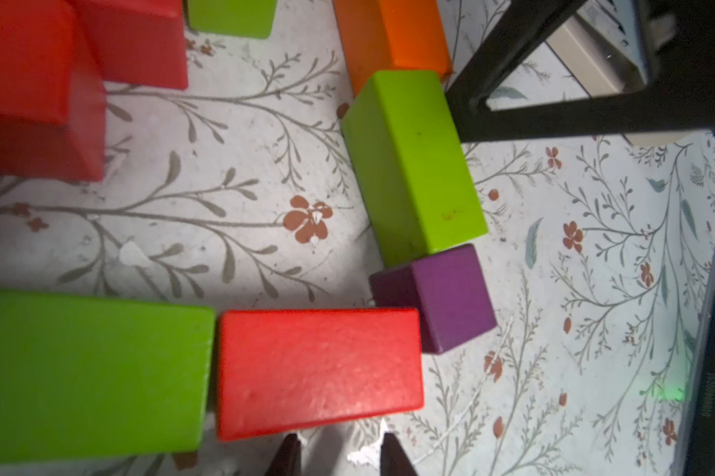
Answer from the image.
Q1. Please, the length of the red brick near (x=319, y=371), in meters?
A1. 0.057 m

